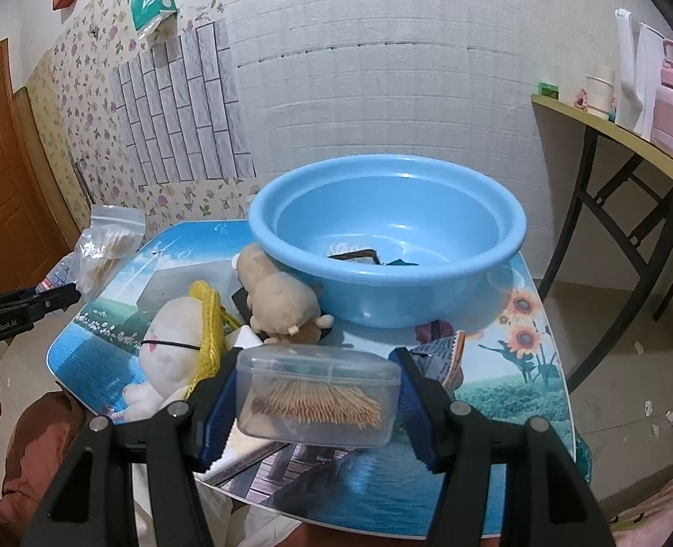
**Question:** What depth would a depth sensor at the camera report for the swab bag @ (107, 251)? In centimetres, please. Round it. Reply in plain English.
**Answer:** From where the picture was taken, the swab bag @ (107, 251) is about 18 centimetres away.

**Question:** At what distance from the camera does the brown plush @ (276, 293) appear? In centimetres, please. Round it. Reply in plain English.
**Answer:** From the viewpoint of this photo, the brown plush @ (276, 293) is 18 centimetres away.

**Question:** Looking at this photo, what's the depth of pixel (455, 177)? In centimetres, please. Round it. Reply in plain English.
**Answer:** Measured from the camera, pixel (455, 177) is 31 centimetres away.

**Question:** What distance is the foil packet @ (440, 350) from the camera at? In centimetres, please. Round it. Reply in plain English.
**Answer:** The foil packet @ (440, 350) has a depth from the camera of 18 centimetres.

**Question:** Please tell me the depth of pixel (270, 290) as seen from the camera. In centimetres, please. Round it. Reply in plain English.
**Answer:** From where the picture was taken, pixel (270, 290) is about 18 centimetres away.

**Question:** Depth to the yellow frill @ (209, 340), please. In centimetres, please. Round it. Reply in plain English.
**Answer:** The depth of the yellow frill @ (209, 340) is 17 centimetres.

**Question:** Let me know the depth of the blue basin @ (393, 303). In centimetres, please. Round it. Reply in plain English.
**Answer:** Along the camera's viewing axis, the blue basin @ (393, 303) is 20 centimetres out.

